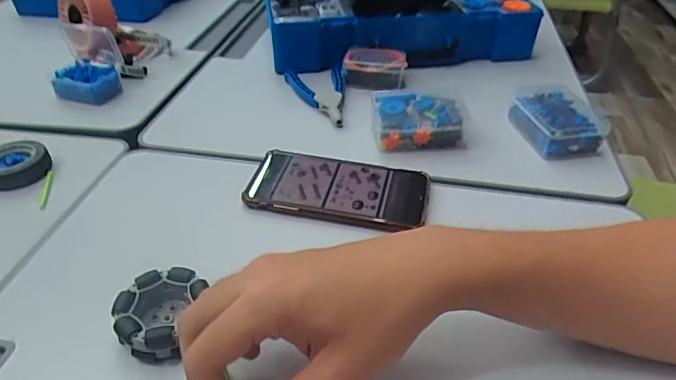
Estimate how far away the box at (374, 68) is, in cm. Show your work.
Edge pixels: (342, 62), (407, 66)
Actual span parallel to the image plane ≈ 8.3 cm
Span in pixels = √((407 − 342)² + (66 − 62)²) = 65 px
Focal length ≈ 490 px
Distance from the camera = focal length × actual span / span in pixels = 490 × 8.3 / 65 = 62.6 cm
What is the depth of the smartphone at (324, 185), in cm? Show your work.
Edge pixels: (251, 178), (427, 205)
Actual span parallel to the image plane ≈ 16.2 cm
Span in pixels = √((427 − 251)² + (205 − 178)²) = 178 px
Distance from the camera = focal length × actual span / span in pixels = 490 × 16.2 / 178 = 44.6 cm
